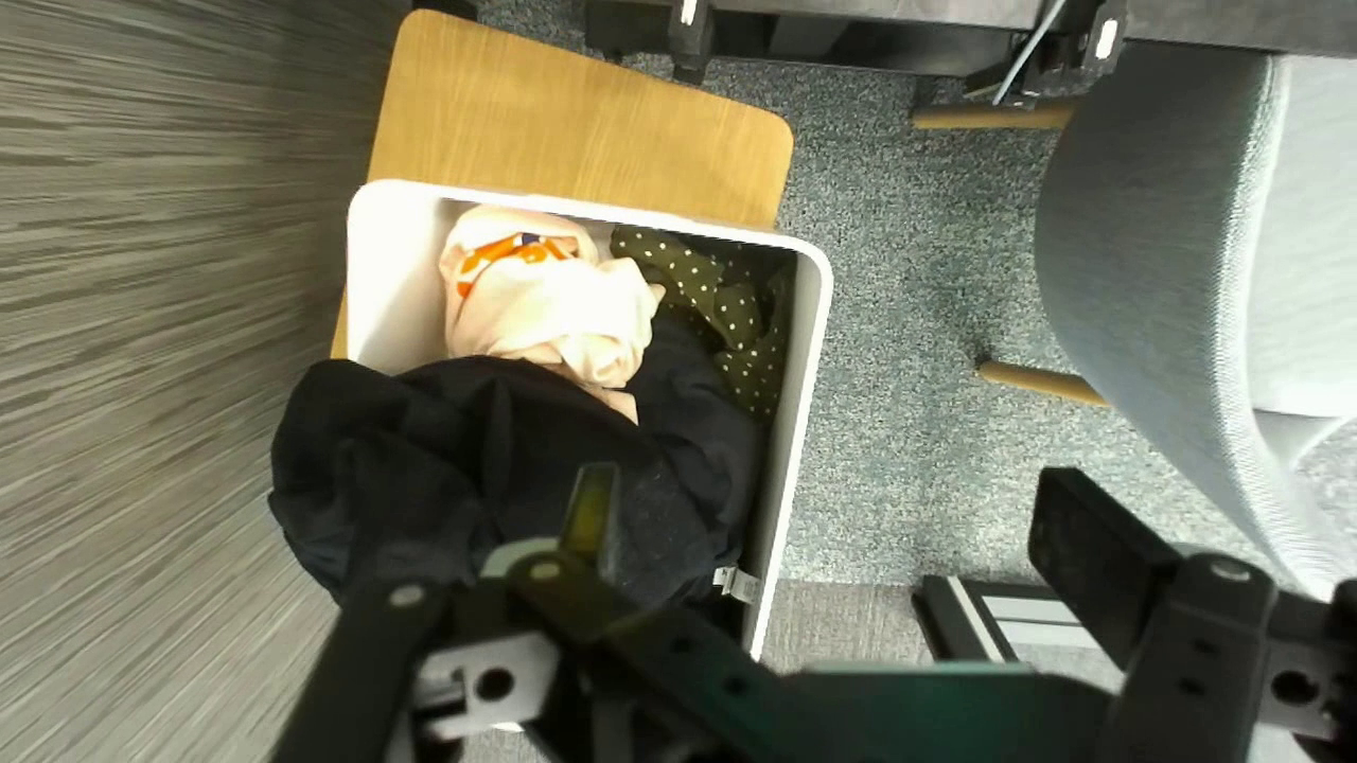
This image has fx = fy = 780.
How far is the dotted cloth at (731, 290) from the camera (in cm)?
56.7
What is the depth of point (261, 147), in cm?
69.9
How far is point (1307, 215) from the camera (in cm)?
76.9
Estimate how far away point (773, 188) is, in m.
0.60
